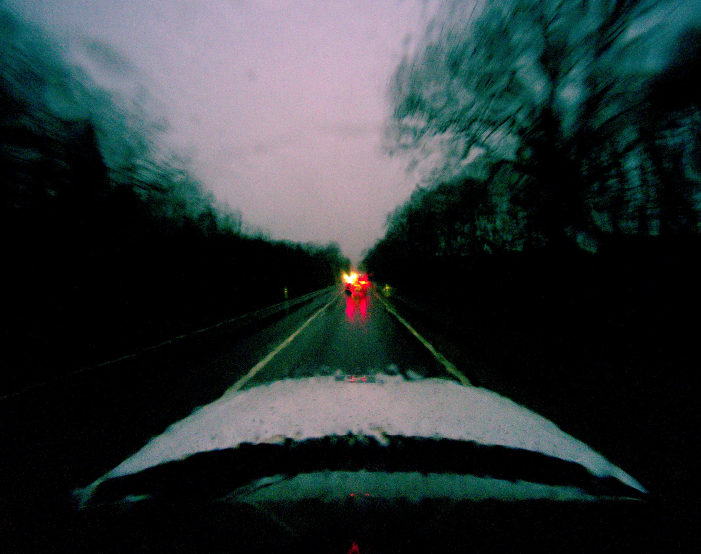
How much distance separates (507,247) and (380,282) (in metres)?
9.20

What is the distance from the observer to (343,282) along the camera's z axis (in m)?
22.8

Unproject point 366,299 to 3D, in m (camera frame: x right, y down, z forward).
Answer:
(0.97, 2.08, 22.88)

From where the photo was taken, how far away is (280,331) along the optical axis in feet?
24.6

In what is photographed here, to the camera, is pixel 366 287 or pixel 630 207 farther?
pixel 366 287

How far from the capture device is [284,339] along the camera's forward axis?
643cm

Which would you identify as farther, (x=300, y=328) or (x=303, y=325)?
(x=303, y=325)

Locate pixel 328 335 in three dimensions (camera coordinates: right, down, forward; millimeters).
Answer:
(-720, 1577, 6971)

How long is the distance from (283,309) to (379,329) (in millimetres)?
14864

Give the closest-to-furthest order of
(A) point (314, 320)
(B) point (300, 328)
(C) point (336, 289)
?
1. (B) point (300, 328)
2. (A) point (314, 320)
3. (C) point (336, 289)

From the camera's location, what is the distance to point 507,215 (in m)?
15.9

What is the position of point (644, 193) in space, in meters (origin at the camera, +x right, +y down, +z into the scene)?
(12.09, -3.37, 10.96)

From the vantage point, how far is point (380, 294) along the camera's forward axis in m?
21.1

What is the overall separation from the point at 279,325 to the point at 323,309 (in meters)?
4.59

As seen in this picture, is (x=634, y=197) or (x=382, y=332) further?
(x=634, y=197)

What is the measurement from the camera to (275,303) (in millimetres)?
18133

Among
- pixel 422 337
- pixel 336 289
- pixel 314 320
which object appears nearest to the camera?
pixel 422 337

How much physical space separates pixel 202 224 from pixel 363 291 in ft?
55.5

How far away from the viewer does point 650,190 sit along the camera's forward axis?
36.6 feet

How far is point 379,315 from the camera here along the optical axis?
10.0 m

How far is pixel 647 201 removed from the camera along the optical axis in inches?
412

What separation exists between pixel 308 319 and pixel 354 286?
13.6 meters

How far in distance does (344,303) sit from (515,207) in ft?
47.2
